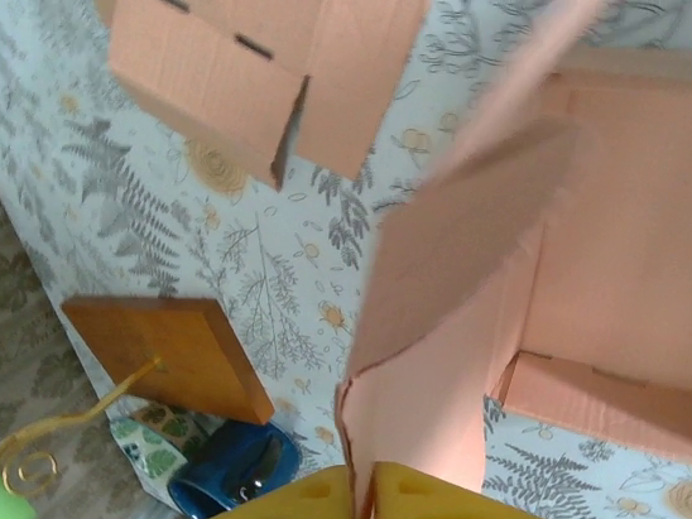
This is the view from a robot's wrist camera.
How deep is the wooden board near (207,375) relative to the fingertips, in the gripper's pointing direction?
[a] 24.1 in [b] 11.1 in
[b] 11.1 in
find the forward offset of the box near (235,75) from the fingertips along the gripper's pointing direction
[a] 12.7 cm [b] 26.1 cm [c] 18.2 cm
[c] 18.2 cm
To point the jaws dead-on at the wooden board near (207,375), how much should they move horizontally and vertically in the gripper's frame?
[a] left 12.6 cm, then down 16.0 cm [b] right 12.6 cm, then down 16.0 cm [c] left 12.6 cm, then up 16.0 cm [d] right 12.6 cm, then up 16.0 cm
[a] left 12.6 cm, then down 16.0 cm
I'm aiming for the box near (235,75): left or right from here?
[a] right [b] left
[b] left
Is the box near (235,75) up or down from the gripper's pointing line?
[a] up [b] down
[a] up
